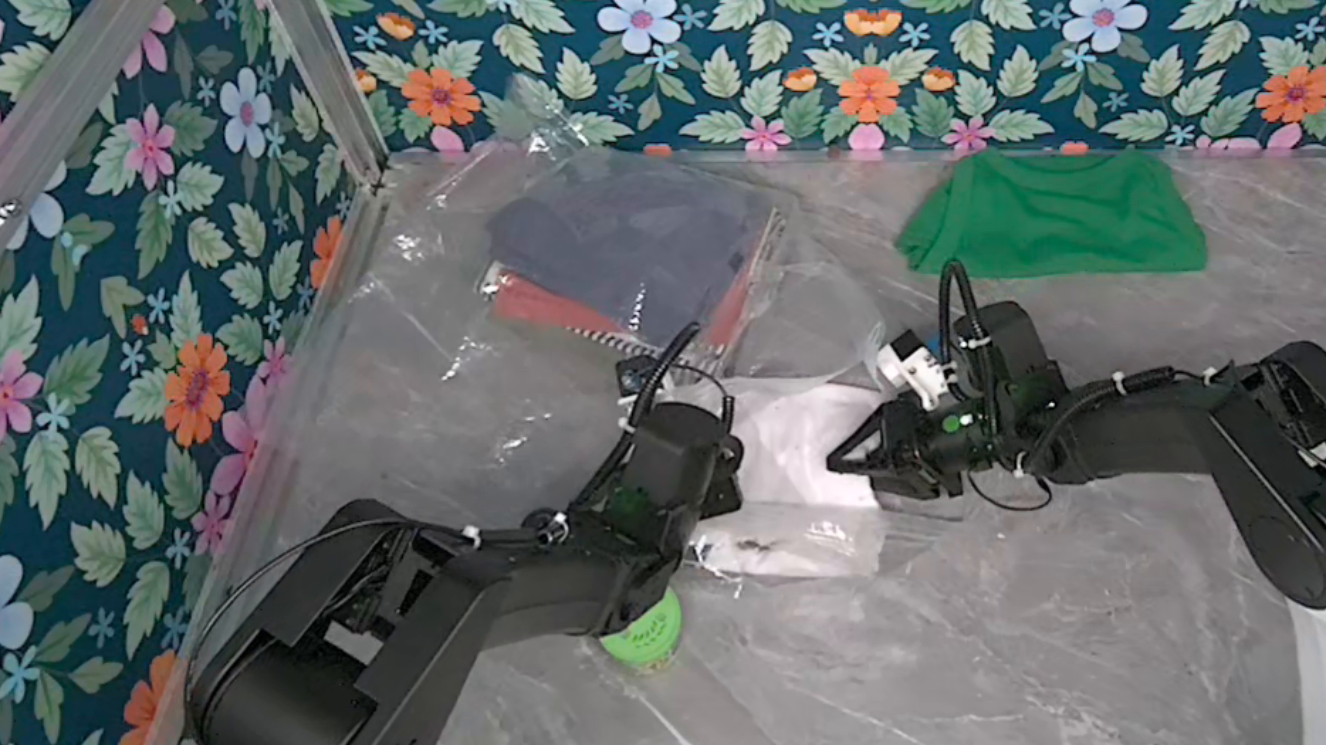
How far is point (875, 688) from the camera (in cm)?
85.2
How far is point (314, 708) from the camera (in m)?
0.454
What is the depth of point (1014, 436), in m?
0.809
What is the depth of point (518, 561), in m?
0.560
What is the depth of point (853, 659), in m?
0.864
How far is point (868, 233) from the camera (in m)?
1.160
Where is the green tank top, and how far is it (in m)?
(994, 223), 1.131 m
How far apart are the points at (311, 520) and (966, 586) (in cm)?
58.9
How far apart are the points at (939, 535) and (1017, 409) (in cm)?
16.0
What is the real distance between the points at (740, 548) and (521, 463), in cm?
23.2
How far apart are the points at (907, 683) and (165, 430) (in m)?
0.678
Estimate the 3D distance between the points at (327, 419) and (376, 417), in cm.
4.8
